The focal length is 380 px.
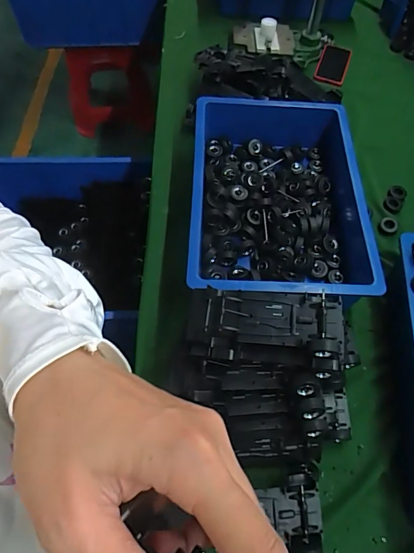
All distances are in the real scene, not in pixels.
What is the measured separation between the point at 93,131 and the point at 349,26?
1347mm

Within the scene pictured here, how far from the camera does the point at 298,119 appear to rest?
83.7 centimetres

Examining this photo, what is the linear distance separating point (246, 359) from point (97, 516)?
37.7 cm

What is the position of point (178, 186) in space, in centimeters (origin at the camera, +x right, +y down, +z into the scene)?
(-6.4, -20.9, 88.3)

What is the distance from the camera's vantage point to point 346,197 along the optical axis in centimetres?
80.9

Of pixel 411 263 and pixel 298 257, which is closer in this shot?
pixel 411 263

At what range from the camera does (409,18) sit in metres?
1.218

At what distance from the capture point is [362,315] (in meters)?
0.709

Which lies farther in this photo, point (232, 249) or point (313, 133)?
point (313, 133)

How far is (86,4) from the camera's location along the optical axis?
146.2 cm

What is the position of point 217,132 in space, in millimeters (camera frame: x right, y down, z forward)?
(27, -327, 856)

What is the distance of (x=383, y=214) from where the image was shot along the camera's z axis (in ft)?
2.666

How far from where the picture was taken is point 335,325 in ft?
1.572

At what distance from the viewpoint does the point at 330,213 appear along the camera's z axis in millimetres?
780

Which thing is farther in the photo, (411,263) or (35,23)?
(35,23)

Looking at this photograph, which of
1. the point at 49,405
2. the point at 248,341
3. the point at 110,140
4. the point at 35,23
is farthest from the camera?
the point at 110,140

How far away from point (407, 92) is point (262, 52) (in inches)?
17.95

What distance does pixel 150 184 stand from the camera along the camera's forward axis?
43.53 inches

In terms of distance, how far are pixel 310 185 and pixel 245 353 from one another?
45.7 cm

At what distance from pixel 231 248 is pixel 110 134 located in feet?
5.014

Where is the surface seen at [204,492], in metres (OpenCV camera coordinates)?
(0.000, 0.080, 0.146)

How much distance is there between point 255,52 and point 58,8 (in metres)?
0.901

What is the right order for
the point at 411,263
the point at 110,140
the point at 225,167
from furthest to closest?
1. the point at 110,140
2. the point at 225,167
3. the point at 411,263
